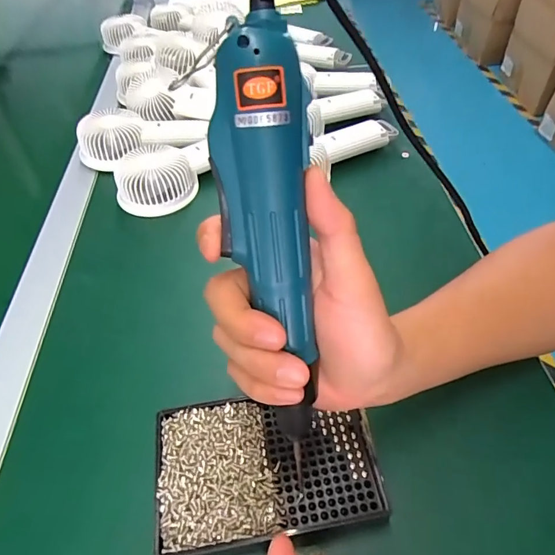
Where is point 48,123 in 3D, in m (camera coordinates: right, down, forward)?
(-0.898, -0.605, 1.661)

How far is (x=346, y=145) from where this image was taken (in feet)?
1.60

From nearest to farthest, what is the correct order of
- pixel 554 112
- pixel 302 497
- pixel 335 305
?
1. pixel 335 305
2. pixel 302 497
3. pixel 554 112

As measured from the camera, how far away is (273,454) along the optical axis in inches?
10.94

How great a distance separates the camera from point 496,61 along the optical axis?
7.217 feet

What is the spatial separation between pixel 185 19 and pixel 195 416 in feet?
2.37

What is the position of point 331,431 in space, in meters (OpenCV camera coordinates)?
(0.036, 0.104, 0.285)

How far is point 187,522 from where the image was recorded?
245mm

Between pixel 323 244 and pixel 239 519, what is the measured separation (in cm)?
16.9

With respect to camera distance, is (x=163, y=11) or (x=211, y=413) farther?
(x=163, y=11)

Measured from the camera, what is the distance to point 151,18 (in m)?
0.76

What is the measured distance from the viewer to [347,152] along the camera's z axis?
49.1cm

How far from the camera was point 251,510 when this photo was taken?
252 millimetres

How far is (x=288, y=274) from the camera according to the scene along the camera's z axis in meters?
0.20

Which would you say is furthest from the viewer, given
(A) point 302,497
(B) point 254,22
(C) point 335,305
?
(A) point 302,497

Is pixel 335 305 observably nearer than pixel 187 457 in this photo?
Yes

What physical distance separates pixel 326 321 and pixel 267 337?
0.03 m

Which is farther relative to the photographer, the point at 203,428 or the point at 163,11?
the point at 163,11

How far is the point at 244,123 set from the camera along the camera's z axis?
17.8cm

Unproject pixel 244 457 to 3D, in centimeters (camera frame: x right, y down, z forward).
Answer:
(-2.1, 11.5, 27.1)

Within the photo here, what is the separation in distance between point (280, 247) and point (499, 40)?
8.295 feet

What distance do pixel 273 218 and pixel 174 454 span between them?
0.17 m

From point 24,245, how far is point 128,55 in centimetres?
143.9
